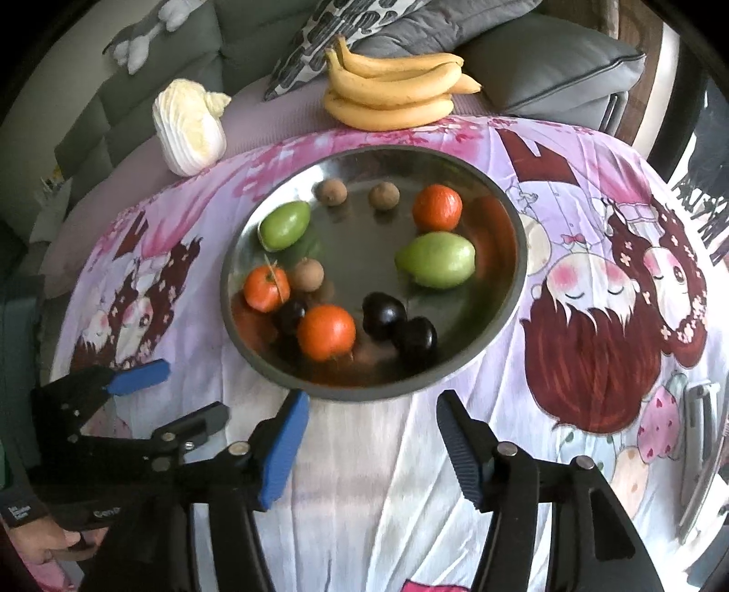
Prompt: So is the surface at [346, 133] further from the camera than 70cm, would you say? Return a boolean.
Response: false

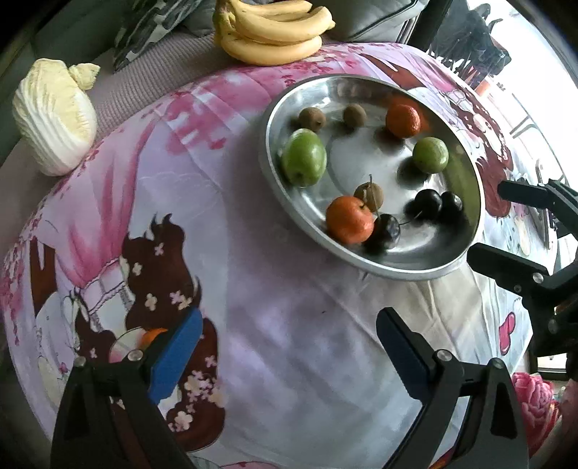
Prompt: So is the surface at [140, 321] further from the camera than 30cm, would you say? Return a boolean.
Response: false

